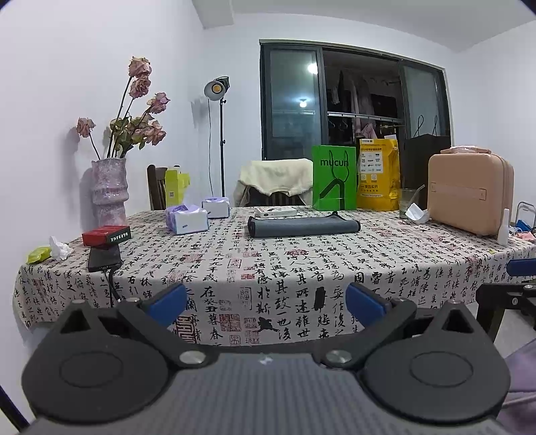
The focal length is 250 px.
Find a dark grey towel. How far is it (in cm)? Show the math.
Pixel: (303, 226)
Edges: (248, 228), (359, 221)
Size in the image = sqrt((359 - 248)^2 + (228 - 221)^2) = 111 px
Actual size ≈ 29.8 cm
Distance = focal length * actual size / size in the image = 250 * 29.8 / 111 = 67.1 cm
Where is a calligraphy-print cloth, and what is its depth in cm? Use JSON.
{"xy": [302, 267], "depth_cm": 42.0}
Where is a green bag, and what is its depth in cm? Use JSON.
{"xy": [334, 177], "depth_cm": 98.7}
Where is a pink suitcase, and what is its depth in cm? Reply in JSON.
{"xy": [469, 194], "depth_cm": 53.8}
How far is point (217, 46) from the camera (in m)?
2.095
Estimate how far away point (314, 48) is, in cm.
218.7
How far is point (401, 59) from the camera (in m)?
2.188
